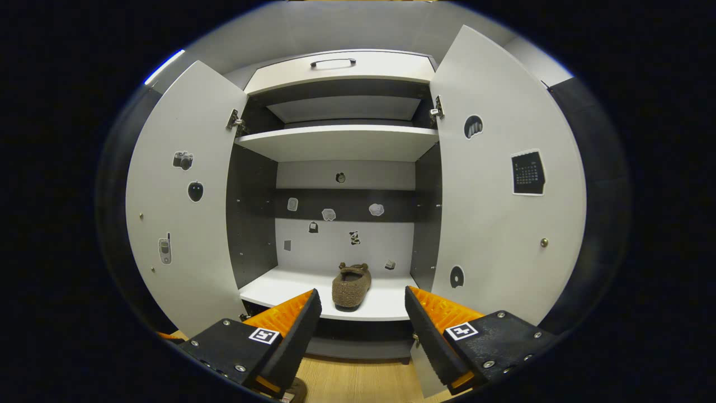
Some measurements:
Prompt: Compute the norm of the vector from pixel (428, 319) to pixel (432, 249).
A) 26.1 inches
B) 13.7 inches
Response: B

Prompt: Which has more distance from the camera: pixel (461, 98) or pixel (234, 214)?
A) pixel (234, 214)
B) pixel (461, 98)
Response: A

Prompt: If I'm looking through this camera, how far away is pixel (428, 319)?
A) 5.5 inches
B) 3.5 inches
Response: B

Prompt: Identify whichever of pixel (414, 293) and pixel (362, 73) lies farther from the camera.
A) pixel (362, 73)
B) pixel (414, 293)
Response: A

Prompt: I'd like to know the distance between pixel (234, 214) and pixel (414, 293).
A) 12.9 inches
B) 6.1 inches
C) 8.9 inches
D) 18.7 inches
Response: D

